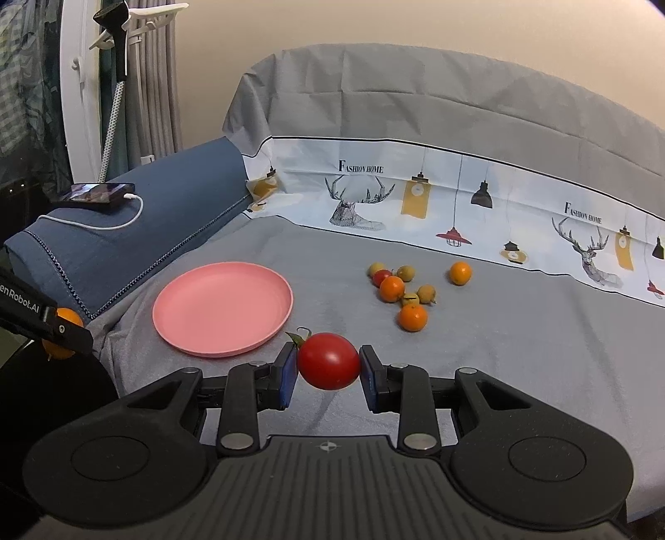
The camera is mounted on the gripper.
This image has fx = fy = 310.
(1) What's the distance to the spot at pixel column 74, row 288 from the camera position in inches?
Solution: 12
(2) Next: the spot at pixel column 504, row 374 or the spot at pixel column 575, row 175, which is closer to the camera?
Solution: spot at pixel column 504, row 374
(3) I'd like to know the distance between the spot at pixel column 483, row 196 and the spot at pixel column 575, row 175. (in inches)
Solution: 11
